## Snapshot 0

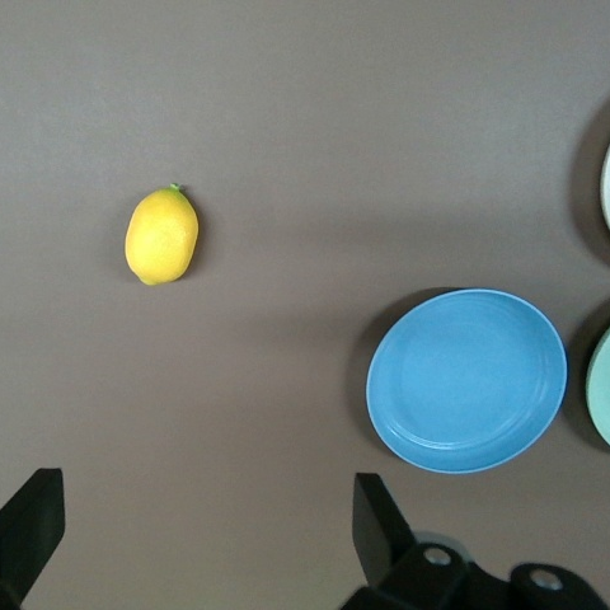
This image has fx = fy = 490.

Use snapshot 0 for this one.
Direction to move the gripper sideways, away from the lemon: right.
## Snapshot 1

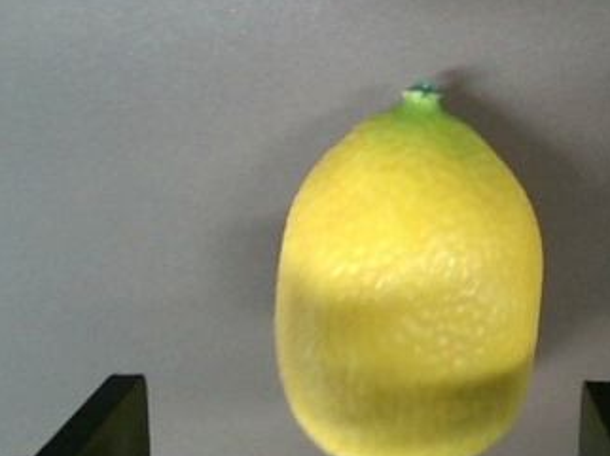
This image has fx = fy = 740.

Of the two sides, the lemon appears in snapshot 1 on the right.
